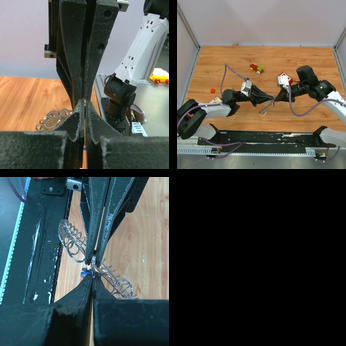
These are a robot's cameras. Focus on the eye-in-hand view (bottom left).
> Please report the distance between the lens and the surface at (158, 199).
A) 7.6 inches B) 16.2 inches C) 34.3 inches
B
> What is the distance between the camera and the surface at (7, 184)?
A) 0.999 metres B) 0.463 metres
B
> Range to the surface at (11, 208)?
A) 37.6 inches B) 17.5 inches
B
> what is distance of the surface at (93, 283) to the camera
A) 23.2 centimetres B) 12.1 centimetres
B
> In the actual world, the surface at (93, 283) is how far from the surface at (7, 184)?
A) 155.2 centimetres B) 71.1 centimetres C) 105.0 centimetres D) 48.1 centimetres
D
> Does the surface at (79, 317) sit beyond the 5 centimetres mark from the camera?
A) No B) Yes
B
